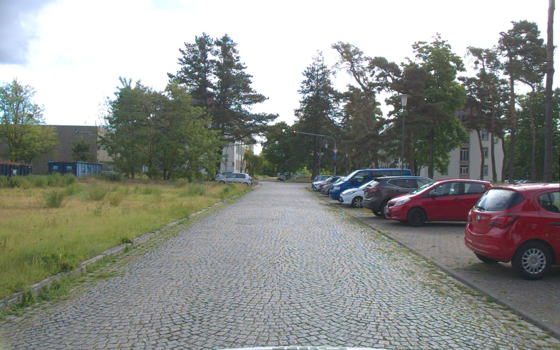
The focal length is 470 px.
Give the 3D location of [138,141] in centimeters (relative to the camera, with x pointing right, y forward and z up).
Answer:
(-1411, 4561, 285)

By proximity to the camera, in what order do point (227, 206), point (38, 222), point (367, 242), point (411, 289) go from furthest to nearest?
point (227, 206), point (38, 222), point (367, 242), point (411, 289)

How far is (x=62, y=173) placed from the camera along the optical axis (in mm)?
40897

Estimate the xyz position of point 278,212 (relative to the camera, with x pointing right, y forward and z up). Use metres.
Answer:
(-0.24, 19.52, -1.59)

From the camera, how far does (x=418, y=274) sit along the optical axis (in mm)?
7950

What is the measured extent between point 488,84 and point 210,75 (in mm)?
43344

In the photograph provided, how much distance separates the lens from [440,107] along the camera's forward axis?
2312 inches

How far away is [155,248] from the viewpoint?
33.6 ft

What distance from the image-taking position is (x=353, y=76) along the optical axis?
6567cm

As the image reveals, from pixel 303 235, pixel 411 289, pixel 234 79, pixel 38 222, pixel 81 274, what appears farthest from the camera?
pixel 234 79

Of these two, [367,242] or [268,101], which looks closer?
[367,242]

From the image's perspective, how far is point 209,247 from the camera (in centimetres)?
1023

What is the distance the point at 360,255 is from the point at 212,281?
348cm

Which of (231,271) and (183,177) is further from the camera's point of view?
(183,177)

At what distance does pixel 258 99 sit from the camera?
73108mm

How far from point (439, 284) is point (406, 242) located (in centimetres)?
467

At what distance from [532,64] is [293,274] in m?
49.7

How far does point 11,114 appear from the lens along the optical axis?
71582 mm

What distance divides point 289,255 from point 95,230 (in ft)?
16.6

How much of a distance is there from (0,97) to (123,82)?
34650 mm

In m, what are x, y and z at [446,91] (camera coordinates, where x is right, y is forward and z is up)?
(20.97, 60.98, 9.98)

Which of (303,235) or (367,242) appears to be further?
(303,235)

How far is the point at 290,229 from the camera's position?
13.7m
